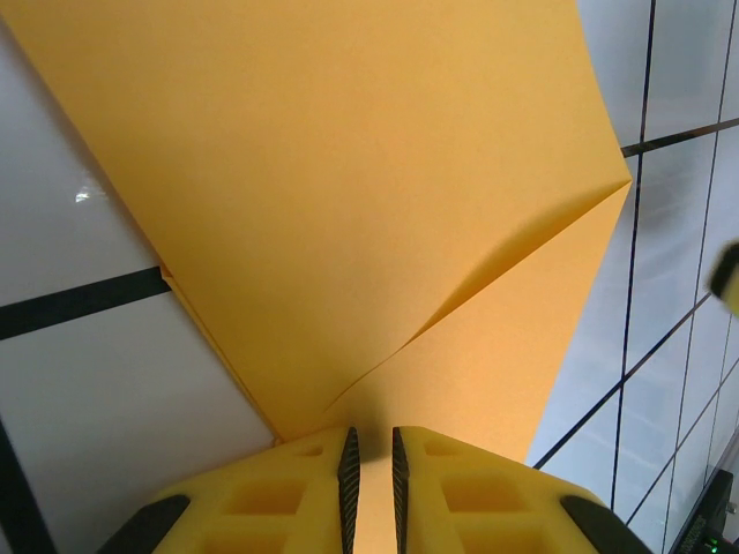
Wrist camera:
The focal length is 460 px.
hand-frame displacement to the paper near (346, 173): 0.5 cm left, then 5.3 cm up, then 1.4 cm forward
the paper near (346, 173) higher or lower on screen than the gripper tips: higher
